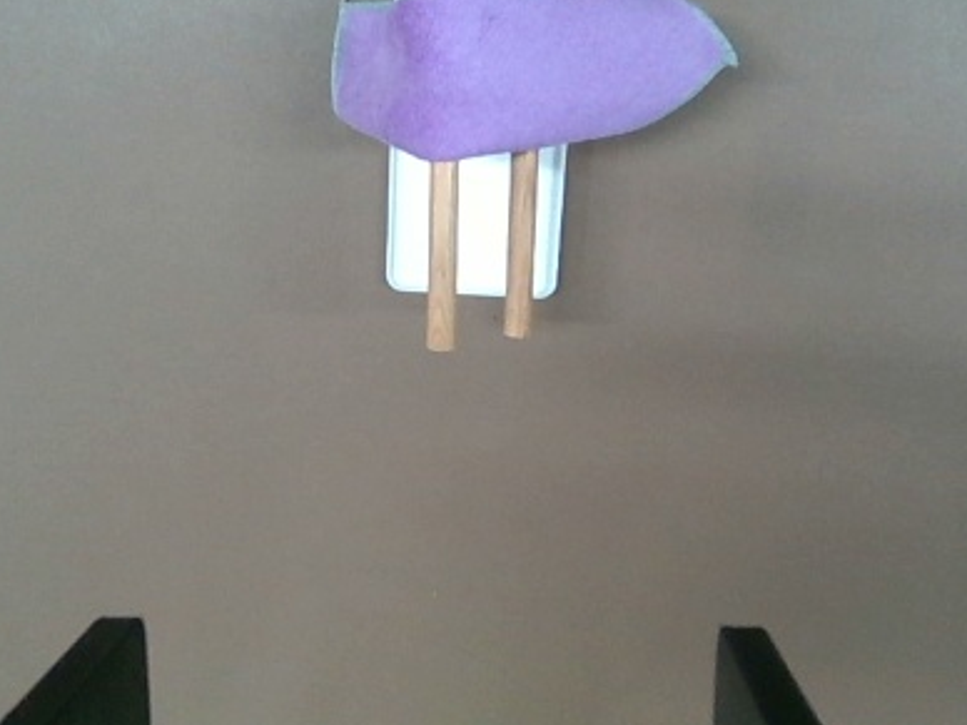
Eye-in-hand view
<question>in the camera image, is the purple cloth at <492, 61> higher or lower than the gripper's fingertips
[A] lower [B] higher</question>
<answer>[B] higher</answer>
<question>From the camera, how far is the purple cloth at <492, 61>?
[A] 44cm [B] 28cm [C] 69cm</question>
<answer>[A] 44cm</answer>
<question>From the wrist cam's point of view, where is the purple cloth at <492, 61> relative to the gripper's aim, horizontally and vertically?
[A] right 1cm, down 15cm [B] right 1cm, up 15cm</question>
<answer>[B] right 1cm, up 15cm</answer>
